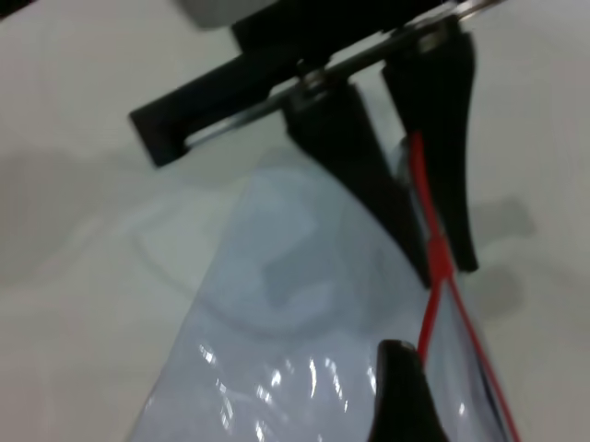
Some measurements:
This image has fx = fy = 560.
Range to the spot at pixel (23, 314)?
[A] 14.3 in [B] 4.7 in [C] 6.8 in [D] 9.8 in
[A] 14.3 in
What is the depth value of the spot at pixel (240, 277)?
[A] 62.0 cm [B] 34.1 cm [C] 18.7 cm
[B] 34.1 cm
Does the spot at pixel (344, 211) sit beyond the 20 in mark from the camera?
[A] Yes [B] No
[B] No
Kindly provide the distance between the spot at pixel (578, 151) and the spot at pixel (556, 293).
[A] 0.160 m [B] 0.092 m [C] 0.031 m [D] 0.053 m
[B] 0.092 m
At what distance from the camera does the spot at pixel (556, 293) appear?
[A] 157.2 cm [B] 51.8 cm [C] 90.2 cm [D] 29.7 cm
[D] 29.7 cm
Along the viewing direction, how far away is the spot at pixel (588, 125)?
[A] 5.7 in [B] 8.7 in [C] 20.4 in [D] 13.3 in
[D] 13.3 in
